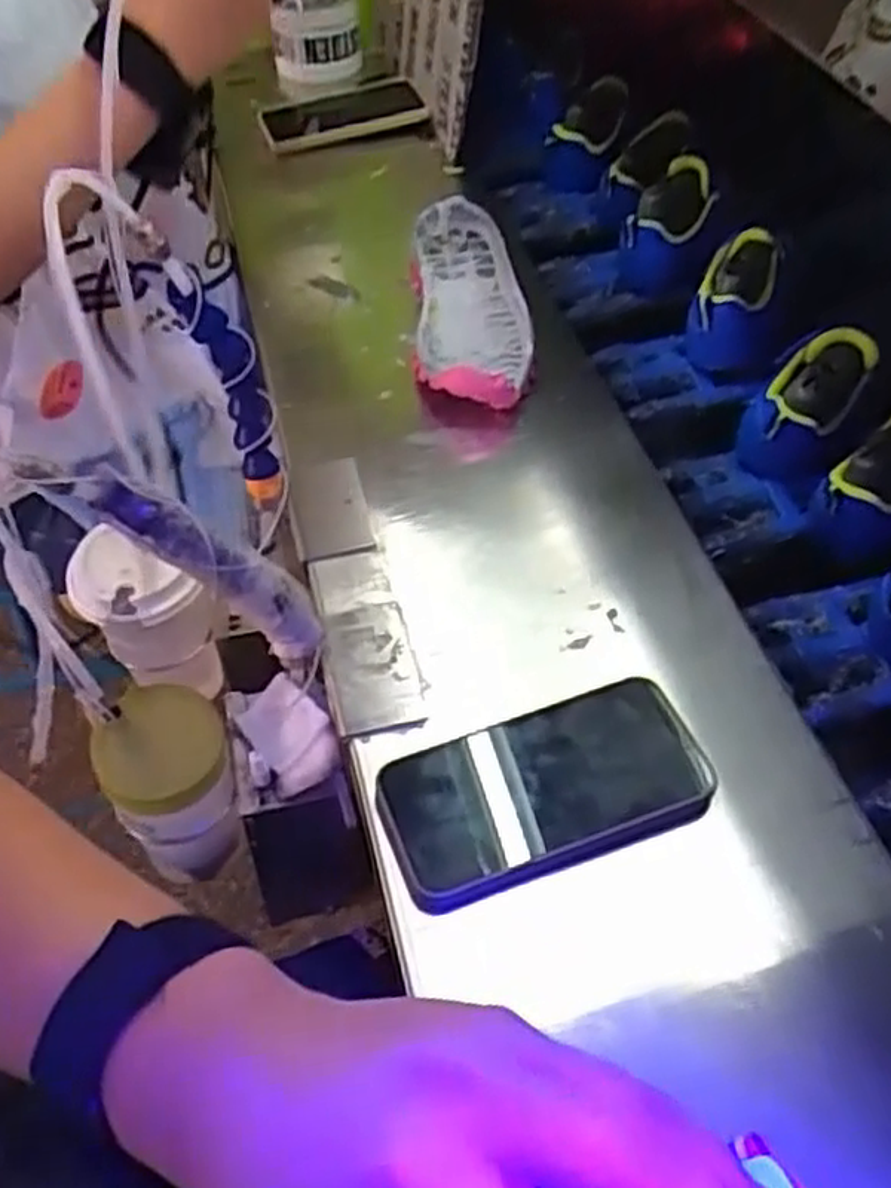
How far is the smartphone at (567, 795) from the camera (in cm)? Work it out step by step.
Edge pixels: (391, 847), (692, 737)
Real size parallel to the image plane ≈ 16.1 cm
Size in the image = sqrt((692 - 391)^2 + (847 - 737)^2) = 320 px
Focal length ≈ 990 px
Distance from the camera = focal length * real size / size in the image = 990 * 16.1 / 320 = 49.8 cm
